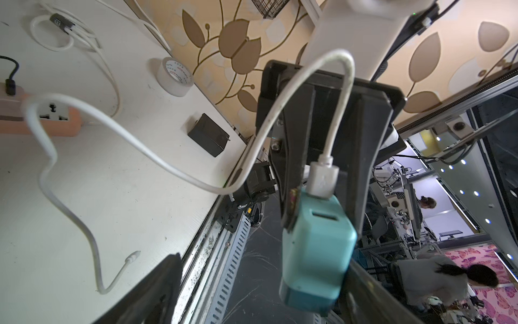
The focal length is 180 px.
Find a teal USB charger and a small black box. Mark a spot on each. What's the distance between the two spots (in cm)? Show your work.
Teal USB charger: pixel (316, 252), depth ≈ 7.9 cm
Small black box: pixel (208, 134), depth ≈ 50.2 cm
Offset in the image plane ≈ 19.5 cm
Depth offset = 50.2 − 7.9 = 42.3 cm
Straight-line distance = √(offset in the image plane² + depth offset²) = √(19.5² + 42.3²) = 46.6 cm
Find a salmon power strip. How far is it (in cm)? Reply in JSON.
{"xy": [44, 119], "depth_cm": 27.1}
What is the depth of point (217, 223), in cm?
45.6
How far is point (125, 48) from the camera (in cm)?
47.1
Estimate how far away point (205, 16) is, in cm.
58.2
